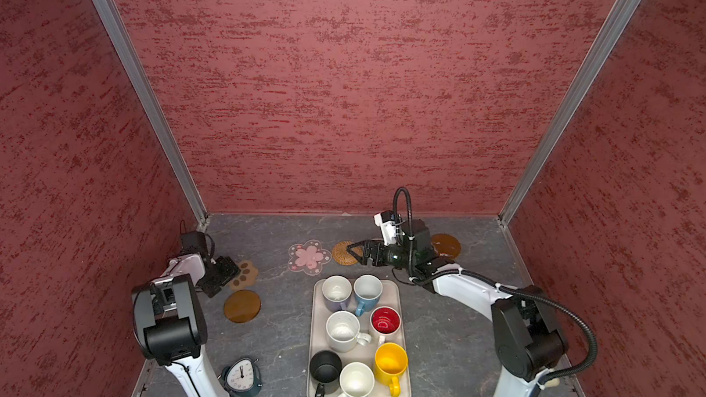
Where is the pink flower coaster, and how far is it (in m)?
(309, 257), 1.113 m
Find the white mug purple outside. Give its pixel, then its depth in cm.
(336, 290), 98.9 cm
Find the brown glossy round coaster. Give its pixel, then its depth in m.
(445, 245), 1.136 m
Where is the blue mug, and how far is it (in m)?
(368, 289), 0.957 m
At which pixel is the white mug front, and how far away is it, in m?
(356, 380), 0.841 m
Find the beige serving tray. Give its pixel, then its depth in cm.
(357, 355), 88.8 cm
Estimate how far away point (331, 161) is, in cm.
107.4
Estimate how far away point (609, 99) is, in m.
0.796
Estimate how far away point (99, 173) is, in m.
0.751
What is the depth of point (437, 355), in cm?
89.8
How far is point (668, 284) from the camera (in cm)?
64.9
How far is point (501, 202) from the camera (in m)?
1.224
